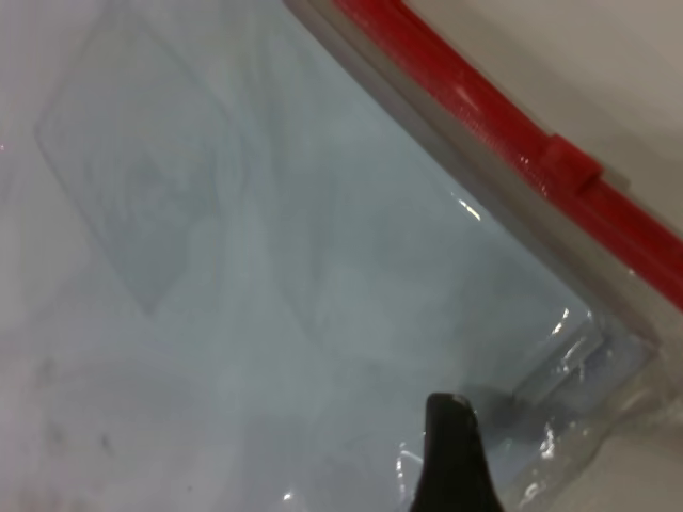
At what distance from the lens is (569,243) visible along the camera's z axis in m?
0.140

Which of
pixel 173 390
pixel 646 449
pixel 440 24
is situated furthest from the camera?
pixel 173 390

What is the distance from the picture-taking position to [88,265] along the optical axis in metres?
0.217

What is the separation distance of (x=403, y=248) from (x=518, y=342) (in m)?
0.035

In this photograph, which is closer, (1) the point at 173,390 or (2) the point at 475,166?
(2) the point at 475,166

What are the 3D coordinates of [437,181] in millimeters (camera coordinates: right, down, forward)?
(24, -19, 154)

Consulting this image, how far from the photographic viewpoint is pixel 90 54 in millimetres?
221

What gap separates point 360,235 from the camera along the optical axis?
164 mm

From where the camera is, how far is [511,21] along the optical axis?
0.146 metres

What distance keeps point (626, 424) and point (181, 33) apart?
0.162 m

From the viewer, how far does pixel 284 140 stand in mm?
177

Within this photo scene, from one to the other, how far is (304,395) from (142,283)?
67mm

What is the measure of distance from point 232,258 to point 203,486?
6.7cm

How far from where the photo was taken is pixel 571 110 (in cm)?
13.8

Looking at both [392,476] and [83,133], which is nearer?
[392,476]

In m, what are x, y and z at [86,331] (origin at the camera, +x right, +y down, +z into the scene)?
(-0.082, 0.023, 0.216)

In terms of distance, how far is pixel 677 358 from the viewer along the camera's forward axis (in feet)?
0.419

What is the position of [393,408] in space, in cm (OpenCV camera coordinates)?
(1.4, 3.6, 15.9)

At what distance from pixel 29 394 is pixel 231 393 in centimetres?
9.2

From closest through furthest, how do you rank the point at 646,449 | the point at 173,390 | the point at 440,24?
1. the point at 646,449
2. the point at 440,24
3. the point at 173,390

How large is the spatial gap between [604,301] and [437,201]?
1.70 inches

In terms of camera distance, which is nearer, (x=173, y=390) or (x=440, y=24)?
(x=440, y=24)

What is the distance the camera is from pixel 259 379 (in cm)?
17.9
